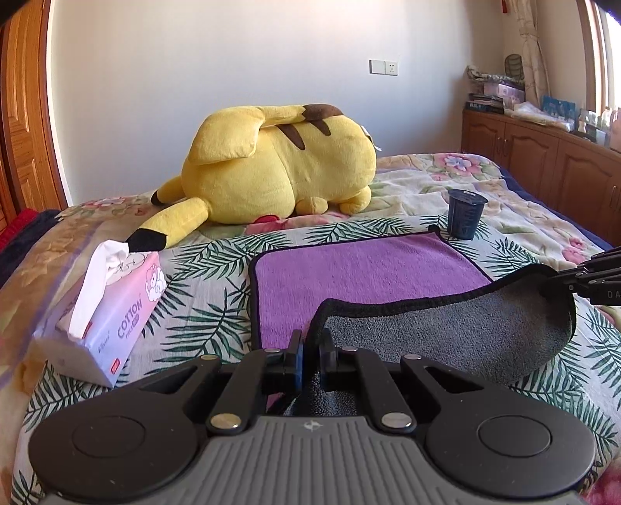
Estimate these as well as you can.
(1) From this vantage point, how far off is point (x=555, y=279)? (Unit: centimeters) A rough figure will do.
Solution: 18 cm.
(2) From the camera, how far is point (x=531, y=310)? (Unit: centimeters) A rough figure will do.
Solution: 18 cm.
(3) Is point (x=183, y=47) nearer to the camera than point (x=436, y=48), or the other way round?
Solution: Point (x=183, y=47).
